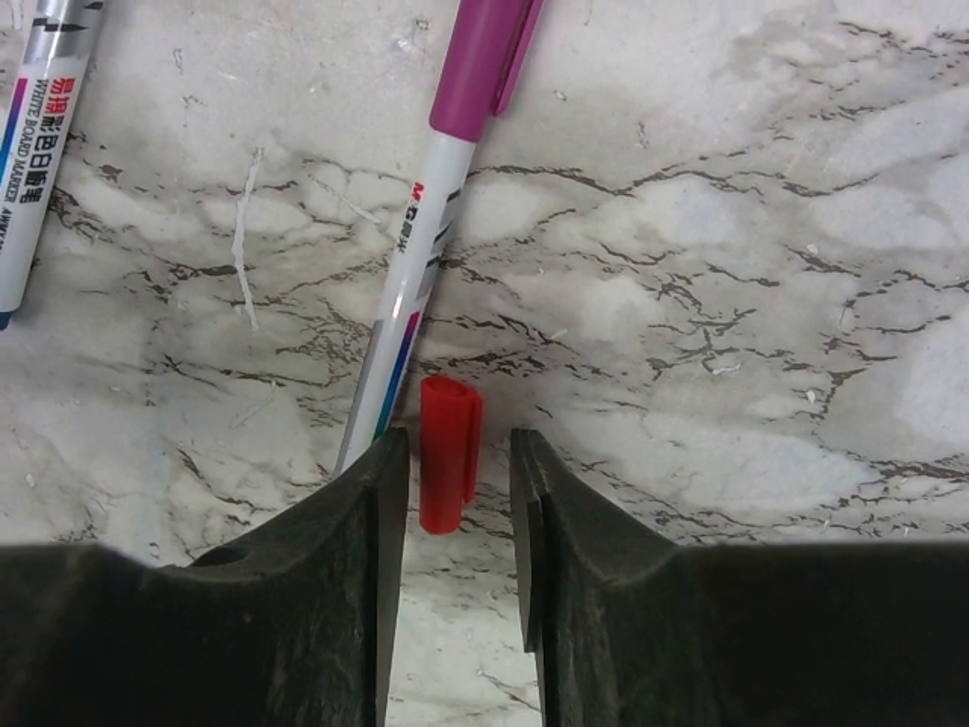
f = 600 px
in the photo, does the red pen cap near (448, 402) have to go down or up to get to the purple cap near (492, 29)?
1. down 2. up
2

Would moving the gripper ahead by 70 mm carry its fingertips past the purple cap near (492, 29)?
1. Yes 2. No
1

